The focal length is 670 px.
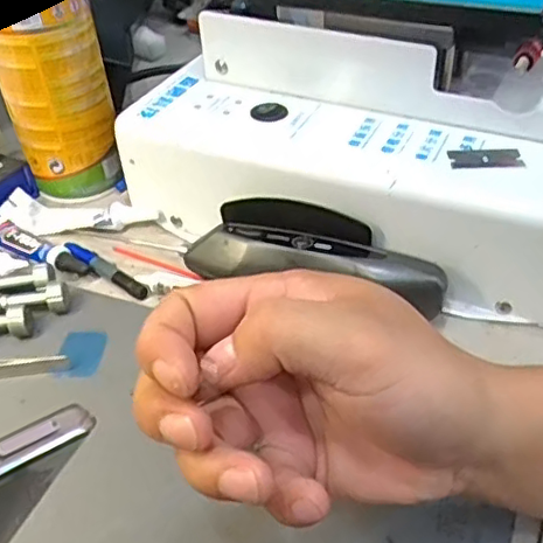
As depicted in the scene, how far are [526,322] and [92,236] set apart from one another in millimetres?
268

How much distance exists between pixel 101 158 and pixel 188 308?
0.280 meters

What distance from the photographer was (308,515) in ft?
0.624

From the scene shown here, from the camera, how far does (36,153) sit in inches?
18.05

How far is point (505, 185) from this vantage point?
1.118 feet

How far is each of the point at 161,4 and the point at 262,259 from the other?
1.516 feet

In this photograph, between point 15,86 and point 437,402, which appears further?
point 15,86

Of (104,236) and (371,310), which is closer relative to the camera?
(371,310)

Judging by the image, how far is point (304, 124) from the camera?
0.397 m

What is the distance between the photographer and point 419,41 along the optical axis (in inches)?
14.71

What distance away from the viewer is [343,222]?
36.8 cm

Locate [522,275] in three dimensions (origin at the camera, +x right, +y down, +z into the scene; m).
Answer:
(0.132, 0.002, 0.345)

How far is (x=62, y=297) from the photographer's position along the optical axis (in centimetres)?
37.0

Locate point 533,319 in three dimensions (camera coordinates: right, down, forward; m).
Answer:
(0.143, 0.026, 0.355)

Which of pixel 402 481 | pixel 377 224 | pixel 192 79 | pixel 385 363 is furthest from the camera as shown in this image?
pixel 192 79

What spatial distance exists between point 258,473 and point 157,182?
0.279m

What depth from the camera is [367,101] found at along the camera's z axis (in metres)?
0.410

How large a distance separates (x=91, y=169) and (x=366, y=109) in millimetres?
193

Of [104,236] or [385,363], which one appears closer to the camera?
[385,363]

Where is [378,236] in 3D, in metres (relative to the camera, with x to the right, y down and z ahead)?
(0.060, -0.019, 0.369)

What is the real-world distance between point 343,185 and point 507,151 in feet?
0.299

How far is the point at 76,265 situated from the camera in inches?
15.84

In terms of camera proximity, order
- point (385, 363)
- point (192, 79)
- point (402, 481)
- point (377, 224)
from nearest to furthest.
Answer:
point (385, 363), point (402, 481), point (377, 224), point (192, 79)
